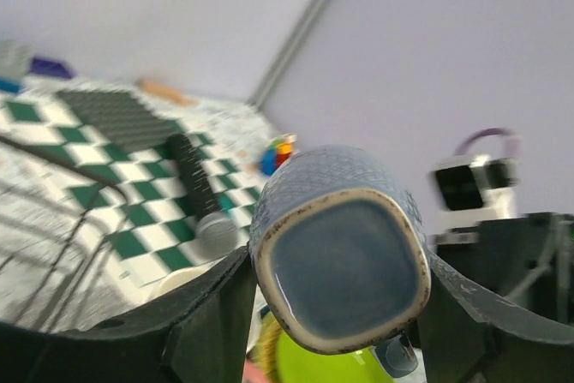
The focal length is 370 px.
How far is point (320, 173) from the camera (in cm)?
10.4
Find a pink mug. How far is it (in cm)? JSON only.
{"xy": [254, 376], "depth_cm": 27.0}
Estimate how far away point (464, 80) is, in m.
0.75
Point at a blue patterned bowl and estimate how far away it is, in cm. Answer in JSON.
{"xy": [337, 236], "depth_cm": 9.7}
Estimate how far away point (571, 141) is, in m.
0.69
